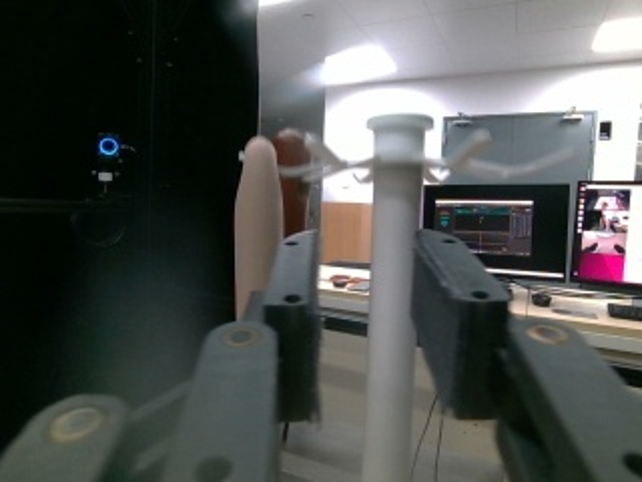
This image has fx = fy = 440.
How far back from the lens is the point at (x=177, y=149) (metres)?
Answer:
Around 1.49 m.
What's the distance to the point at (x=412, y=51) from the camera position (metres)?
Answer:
About 3.73 m from the camera.
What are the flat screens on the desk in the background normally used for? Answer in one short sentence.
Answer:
They are used for displaying images and information from a computer.
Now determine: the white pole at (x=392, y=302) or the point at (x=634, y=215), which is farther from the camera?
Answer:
The point at (x=634, y=215) is more distant.
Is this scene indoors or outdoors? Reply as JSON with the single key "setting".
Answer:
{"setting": "indoors"}
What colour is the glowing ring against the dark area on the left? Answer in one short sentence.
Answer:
The glowing ring is blue.
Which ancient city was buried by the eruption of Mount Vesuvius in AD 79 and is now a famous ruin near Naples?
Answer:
Pompeii
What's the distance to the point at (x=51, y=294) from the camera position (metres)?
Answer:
Roughly 1.36 m.
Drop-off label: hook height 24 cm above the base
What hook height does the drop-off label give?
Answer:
24 cm
